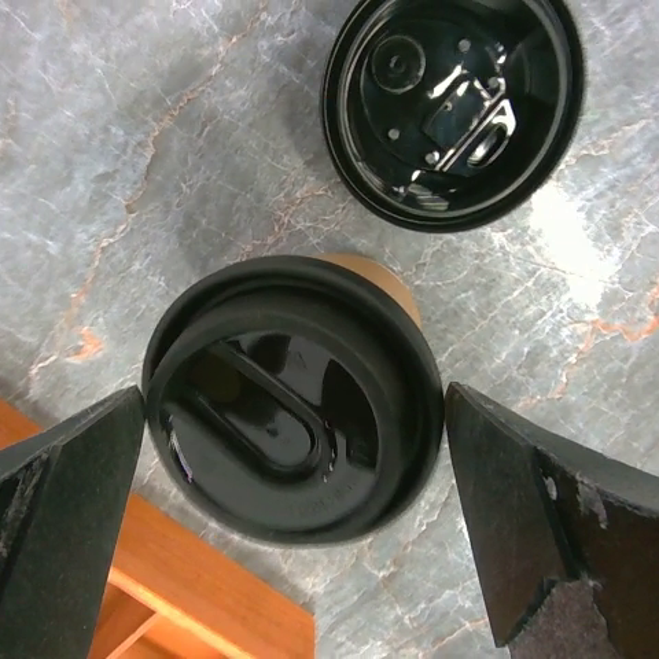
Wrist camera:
- Give me the width of the black lid at (x=295, y=404), please. Use centimetres. Leave out the unit.
= 7.9
